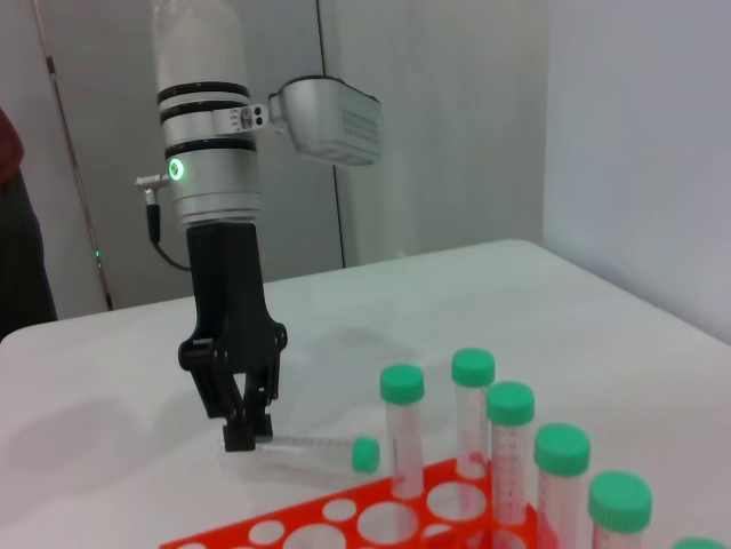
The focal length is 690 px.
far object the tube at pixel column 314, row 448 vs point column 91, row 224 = point column 91, row 224
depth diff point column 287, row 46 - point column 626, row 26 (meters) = 1.35
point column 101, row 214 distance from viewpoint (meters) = 2.03
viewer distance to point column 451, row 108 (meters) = 1.36
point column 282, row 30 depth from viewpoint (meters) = 1.99
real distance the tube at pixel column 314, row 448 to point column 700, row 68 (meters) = 0.44
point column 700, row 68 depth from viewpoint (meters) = 0.58
